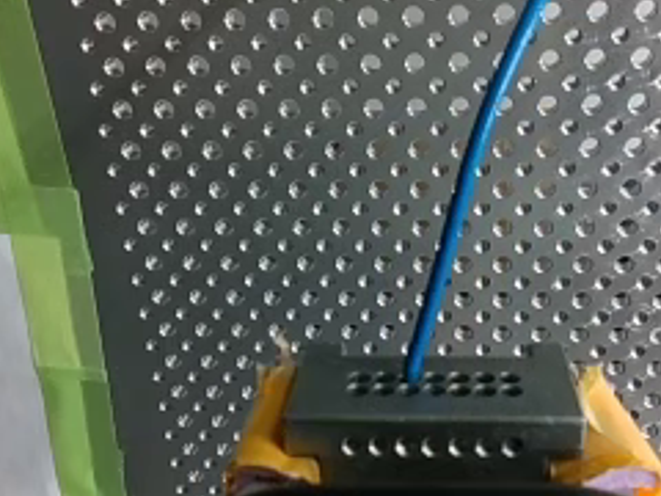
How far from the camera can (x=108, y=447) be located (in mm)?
502

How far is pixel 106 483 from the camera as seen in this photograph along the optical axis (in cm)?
51.5

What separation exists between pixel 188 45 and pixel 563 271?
0.207 m

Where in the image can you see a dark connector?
(436, 395)

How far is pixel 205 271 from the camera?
1.443 feet

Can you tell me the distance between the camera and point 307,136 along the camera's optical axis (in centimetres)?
39.9

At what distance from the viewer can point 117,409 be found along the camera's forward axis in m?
0.488

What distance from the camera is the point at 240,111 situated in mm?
402

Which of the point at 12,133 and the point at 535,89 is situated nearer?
the point at 535,89

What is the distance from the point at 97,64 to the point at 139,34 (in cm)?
2.6

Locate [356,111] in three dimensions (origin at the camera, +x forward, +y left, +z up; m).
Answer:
(0.389, -0.012, 0.063)

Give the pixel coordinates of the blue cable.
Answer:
[461,188]

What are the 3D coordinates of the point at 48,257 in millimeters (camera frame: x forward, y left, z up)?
(453, 146, -5)

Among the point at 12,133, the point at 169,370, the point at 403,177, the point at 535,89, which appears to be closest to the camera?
the point at 535,89

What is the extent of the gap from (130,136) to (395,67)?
13.3cm

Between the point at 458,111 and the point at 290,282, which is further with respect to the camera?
the point at 290,282

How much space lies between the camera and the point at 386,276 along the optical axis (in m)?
0.422

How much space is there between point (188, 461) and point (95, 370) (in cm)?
7.6

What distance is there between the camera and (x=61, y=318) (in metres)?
0.468
